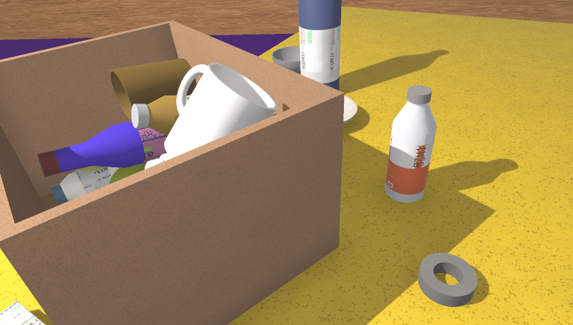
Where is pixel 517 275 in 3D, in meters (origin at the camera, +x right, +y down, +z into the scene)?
(0.274, 0.134, 0.455)

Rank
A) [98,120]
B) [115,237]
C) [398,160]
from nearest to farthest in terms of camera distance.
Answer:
[115,237] → [398,160] → [98,120]

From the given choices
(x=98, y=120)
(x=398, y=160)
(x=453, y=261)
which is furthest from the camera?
(x=98, y=120)

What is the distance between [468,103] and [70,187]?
0.767m

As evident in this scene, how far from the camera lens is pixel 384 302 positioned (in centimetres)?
43.4

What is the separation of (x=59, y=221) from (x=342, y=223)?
370 mm

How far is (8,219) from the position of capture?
0.825ft

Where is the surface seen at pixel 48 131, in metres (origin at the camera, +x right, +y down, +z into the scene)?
(-0.363, -0.047, 0.586)

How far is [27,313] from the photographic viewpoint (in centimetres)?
42.1

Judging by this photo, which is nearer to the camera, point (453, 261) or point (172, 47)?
point (453, 261)

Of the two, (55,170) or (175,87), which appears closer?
(55,170)

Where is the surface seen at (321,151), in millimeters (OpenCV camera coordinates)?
(36, -12, 396)

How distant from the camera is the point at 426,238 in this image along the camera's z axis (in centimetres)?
51.0

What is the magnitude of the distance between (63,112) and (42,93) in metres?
0.039

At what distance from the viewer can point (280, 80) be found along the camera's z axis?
438 mm

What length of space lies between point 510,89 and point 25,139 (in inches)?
37.03

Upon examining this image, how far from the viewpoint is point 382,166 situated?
0.647 metres

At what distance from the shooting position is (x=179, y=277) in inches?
13.60

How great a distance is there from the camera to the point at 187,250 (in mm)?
337

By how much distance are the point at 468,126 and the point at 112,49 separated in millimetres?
643

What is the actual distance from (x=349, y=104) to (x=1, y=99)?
584 millimetres

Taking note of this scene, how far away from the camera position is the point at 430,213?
1.797ft

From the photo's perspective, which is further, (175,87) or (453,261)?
(175,87)
